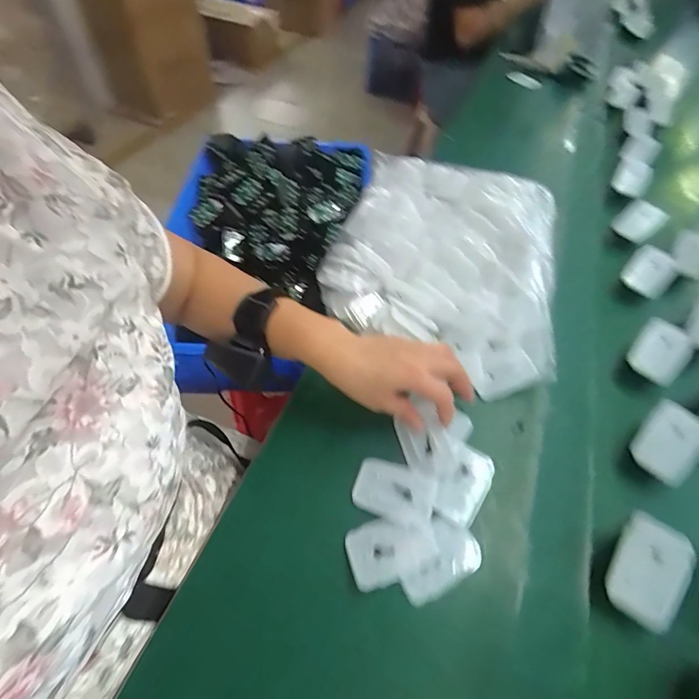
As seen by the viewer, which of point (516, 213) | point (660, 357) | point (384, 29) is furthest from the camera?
point (384, 29)

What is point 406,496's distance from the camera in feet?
1.099

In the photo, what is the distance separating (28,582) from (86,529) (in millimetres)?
27

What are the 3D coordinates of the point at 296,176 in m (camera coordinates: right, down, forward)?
(-0.114, -0.371, 0.821)

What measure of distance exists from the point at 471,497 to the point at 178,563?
0.249 meters

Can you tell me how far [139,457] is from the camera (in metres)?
0.208

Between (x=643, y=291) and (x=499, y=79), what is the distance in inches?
27.39

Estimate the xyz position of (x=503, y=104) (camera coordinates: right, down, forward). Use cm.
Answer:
(39.3, -62.3, 97.3)

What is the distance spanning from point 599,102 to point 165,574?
3.548ft

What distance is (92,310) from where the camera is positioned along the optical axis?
0.181 m

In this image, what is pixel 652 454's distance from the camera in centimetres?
34.9

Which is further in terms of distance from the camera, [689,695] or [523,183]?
[523,183]

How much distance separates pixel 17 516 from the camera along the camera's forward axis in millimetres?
169

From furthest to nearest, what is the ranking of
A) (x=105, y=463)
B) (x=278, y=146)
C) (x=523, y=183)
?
(x=278, y=146) → (x=523, y=183) → (x=105, y=463)

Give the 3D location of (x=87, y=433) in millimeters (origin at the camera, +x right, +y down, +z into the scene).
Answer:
(-133, 43, 195)

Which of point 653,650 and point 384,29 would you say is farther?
point 384,29

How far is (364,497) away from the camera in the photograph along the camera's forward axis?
13.19 inches

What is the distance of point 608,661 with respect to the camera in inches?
11.47

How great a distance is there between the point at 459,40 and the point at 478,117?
224 mm

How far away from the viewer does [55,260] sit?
173 mm

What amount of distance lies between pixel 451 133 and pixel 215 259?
118.0cm

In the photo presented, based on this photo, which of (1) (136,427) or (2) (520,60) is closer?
(1) (136,427)

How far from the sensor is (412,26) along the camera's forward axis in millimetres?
1913
